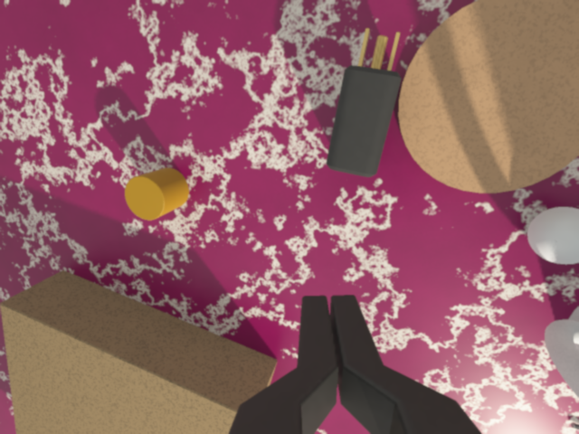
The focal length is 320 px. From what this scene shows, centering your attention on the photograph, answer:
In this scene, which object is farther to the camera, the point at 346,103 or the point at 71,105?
the point at 71,105

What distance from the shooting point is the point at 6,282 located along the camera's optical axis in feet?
0.97

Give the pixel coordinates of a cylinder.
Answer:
(156, 193)

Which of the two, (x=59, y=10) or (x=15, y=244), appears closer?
(x=59, y=10)

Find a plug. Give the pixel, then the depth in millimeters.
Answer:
(364, 112), 138 millimeters

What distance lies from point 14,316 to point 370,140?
0.859 ft

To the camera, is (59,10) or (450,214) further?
(59,10)

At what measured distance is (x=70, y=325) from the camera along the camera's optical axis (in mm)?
223

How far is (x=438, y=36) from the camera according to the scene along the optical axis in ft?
0.49

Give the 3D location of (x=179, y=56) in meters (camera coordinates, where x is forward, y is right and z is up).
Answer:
(0.187, -0.064, 0.093)

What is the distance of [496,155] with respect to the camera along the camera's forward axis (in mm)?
157

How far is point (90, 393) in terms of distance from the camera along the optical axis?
0.23 meters

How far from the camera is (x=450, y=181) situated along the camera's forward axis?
16.6 cm

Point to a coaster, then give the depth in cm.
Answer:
(495, 95), 15.0 cm

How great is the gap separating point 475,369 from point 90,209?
28.6cm

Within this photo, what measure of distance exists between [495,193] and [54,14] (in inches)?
10.90

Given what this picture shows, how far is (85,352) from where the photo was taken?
0.22m

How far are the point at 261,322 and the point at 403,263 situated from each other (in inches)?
4.28

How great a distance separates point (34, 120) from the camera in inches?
9.02

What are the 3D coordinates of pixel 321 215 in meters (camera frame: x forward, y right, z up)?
(0.195, 0.019, 0.001)
